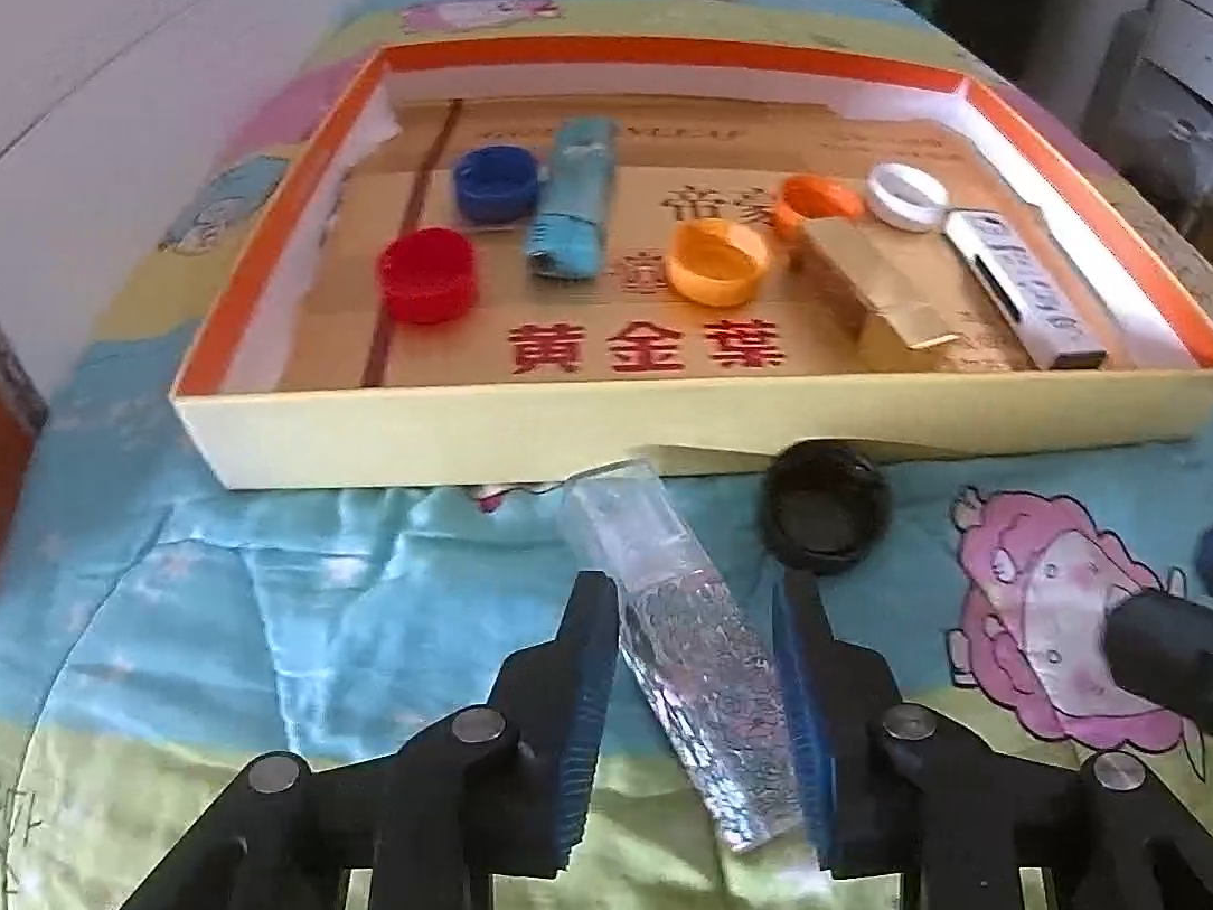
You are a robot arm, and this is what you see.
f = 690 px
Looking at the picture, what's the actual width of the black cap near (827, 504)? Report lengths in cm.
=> roughly 3.0 cm
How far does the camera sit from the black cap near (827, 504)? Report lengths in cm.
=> roughly 15.8 cm
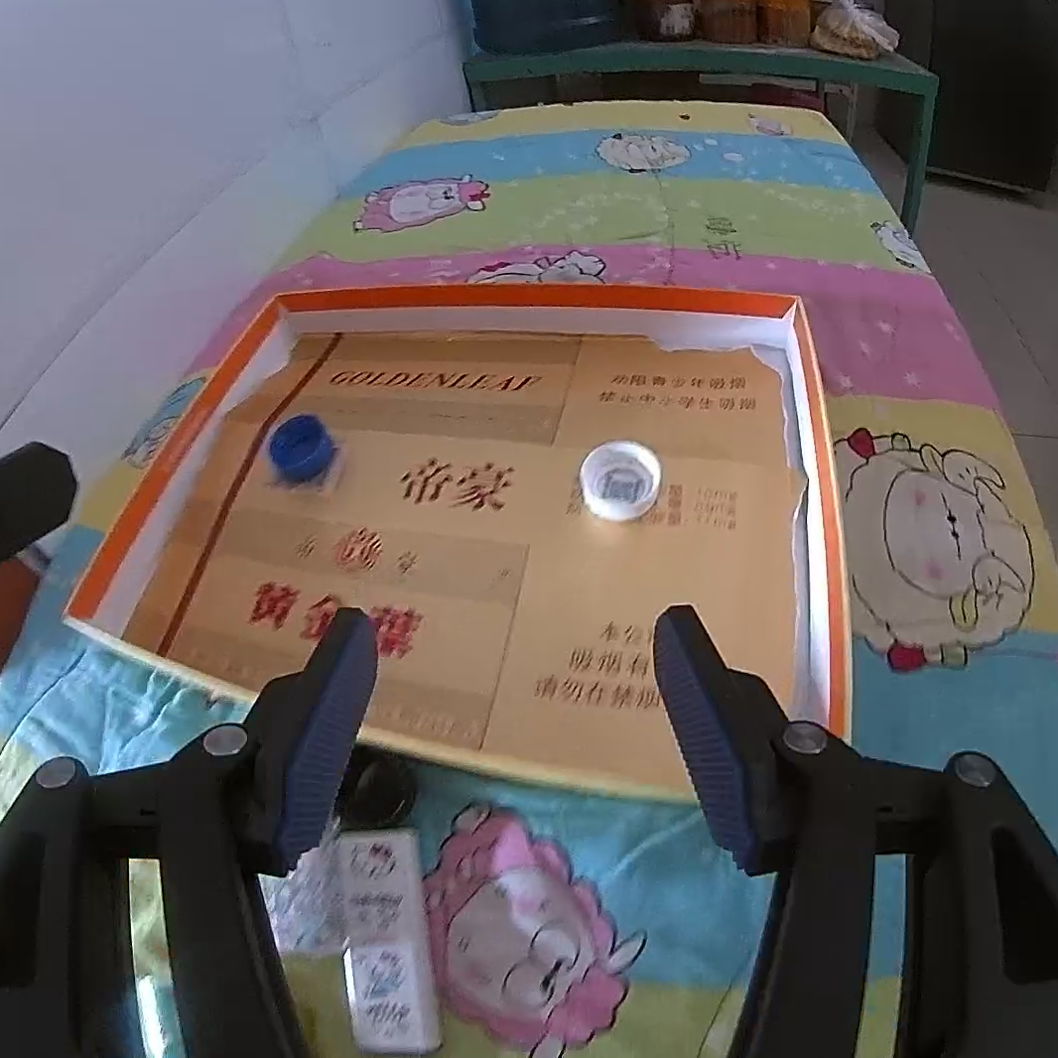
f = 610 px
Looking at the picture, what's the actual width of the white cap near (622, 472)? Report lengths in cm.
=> roughly 3.1 cm
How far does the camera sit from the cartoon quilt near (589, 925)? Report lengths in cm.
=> roughly 14.6 cm
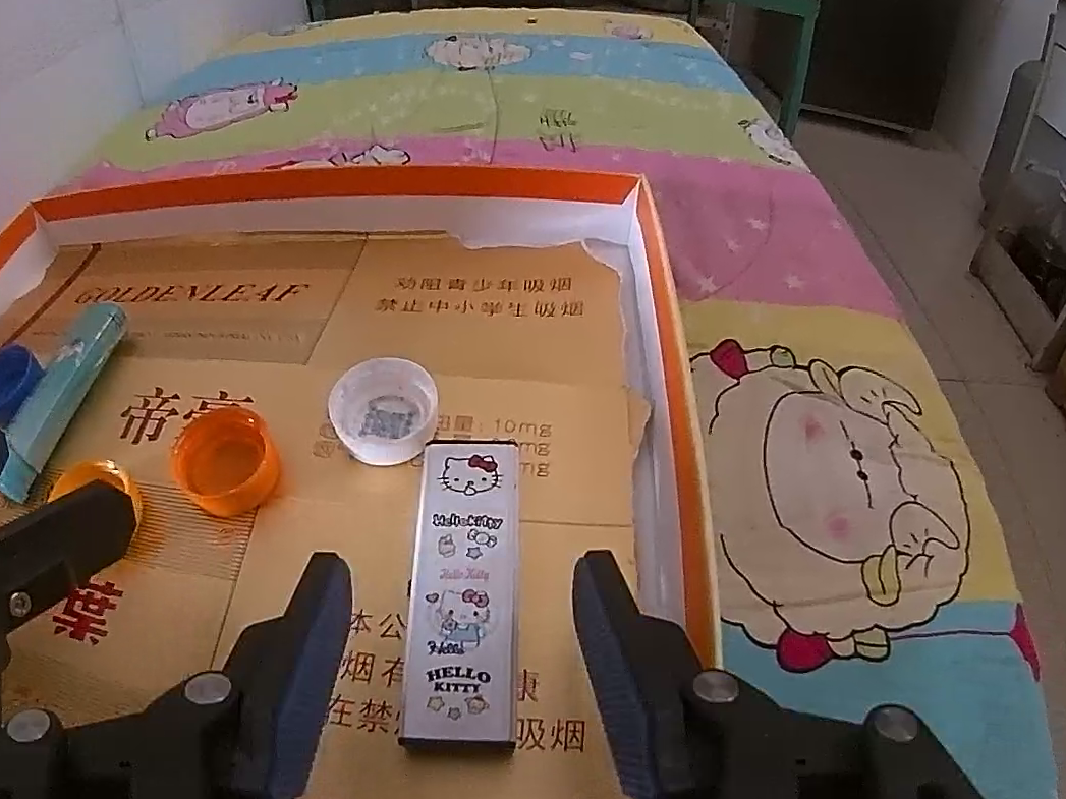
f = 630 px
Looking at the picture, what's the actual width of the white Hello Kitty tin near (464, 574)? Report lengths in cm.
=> roughly 2.5 cm
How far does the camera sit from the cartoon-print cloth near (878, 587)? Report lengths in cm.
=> roughly 14.4 cm
